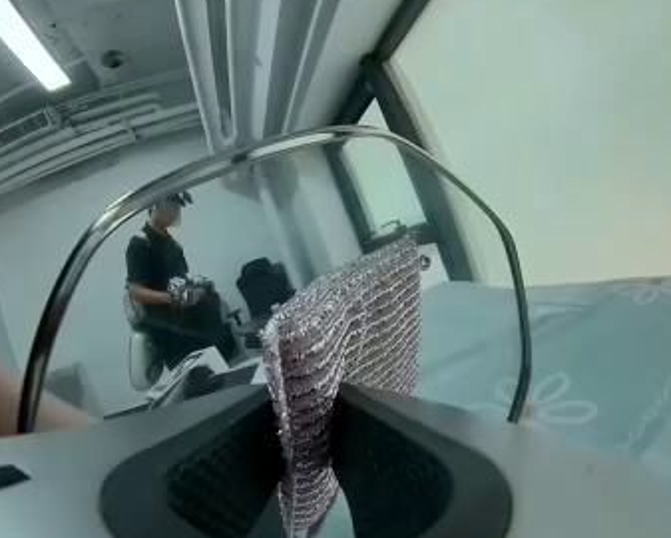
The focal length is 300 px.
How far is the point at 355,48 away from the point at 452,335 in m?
1.28

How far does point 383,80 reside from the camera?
1.26 m

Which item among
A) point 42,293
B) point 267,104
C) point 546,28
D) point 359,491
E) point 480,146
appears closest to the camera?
point 359,491

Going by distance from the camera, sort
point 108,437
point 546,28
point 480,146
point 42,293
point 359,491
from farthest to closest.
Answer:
point 42,293 → point 480,146 → point 546,28 → point 359,491 → point 108,437

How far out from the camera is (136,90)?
2347mm

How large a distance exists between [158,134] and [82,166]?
36.68 inches

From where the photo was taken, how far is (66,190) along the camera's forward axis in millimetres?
2417

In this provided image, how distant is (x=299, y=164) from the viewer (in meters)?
2.17

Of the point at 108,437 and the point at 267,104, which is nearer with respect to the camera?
the point at 108,437

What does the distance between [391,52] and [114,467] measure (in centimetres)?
157.5

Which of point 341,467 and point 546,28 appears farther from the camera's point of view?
point 546,28

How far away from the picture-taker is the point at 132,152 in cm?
264.1

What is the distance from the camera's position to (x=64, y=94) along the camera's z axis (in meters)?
1.95

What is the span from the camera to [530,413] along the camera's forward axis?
30.2cm

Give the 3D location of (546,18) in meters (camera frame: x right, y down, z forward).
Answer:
(0.608, -0.663, 0.575)

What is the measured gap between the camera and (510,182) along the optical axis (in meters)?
0.98

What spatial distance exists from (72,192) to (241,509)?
3740mm

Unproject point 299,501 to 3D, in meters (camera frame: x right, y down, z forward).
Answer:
(-0.012, 0.089, 0.101)

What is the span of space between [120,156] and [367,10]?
298.5 centimetres

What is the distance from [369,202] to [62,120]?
3.12m

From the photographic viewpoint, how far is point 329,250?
2.20m

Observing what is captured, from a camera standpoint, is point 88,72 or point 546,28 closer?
point 546,28

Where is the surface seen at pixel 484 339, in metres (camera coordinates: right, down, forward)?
(0.270, 0.131, 0.519)
